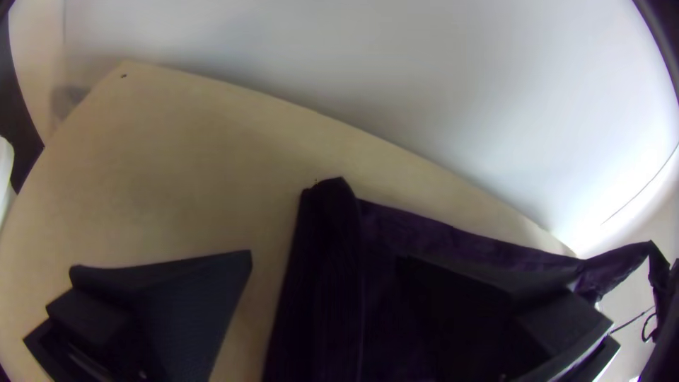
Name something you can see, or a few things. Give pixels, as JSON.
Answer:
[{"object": "t-shirt", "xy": [325, 303]}]

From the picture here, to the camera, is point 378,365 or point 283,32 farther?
point 283,32

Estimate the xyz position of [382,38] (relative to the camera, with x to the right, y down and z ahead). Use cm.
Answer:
(7.5, -19.4, 25.0)

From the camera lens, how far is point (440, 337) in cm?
6.7

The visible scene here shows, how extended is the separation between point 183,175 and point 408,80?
11.65 inches

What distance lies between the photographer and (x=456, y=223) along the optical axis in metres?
0.224

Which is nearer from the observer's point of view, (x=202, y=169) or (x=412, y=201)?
(x=202, y=169)

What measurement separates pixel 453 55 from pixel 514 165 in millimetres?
287

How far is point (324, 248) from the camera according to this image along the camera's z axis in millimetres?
141

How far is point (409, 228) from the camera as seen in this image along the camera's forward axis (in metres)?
0.181

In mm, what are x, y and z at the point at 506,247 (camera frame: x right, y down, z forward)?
(213, 60, 220)

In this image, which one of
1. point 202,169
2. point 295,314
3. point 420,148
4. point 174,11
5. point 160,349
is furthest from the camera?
point 420,148

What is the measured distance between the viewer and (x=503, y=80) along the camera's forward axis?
0.834 feet

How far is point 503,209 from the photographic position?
29.4 cm

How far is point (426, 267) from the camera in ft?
0.265

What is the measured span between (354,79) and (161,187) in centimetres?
27.2

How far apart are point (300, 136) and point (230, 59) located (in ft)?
0.649

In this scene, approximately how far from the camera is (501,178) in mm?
422
